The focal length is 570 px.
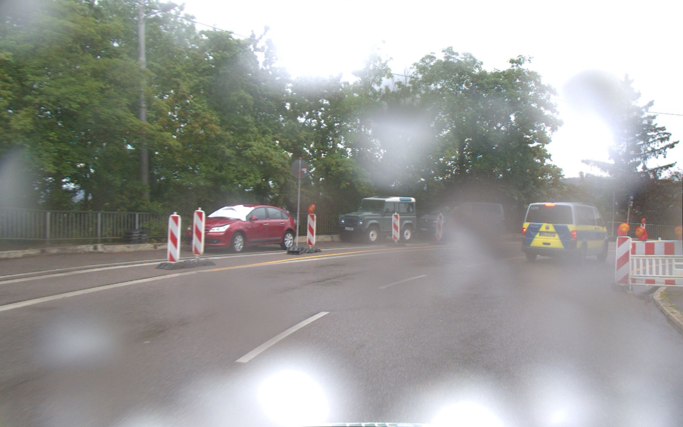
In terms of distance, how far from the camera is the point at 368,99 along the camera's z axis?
94.5ft

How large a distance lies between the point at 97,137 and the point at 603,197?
1485 inches

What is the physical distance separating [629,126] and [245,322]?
4687cm

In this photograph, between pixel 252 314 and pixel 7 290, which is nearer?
pixel 252 314

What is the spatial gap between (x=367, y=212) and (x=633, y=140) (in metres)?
32.0

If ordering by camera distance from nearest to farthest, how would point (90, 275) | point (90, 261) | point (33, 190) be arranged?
point (90, 275), point (90, 261), point (33, 190)

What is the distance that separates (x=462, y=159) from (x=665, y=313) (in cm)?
2708

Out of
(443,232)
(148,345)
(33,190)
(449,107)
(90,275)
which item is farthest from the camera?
(449,107)

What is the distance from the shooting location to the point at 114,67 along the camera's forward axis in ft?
55.3

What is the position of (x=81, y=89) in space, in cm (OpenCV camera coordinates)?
(-765, -333, 1659)

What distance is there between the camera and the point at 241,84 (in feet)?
78.9

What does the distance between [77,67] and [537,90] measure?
84.2ft

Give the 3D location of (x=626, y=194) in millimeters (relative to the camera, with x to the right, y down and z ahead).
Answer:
(20403, -1062, 42005)

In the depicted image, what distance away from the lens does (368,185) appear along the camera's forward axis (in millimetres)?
27593

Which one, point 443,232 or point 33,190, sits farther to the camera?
point 443,232

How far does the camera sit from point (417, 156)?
29.6 metres

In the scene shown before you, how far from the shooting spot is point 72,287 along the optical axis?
10.00 meters

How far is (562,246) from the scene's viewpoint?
1813 cm

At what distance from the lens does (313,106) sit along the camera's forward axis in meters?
28.0

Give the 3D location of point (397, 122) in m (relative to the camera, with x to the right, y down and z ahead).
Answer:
(2.73, -4.49, 31.07)

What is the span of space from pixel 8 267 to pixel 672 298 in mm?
13571

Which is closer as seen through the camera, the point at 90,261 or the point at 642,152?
the point at 90,261

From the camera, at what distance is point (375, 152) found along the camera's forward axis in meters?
28.9
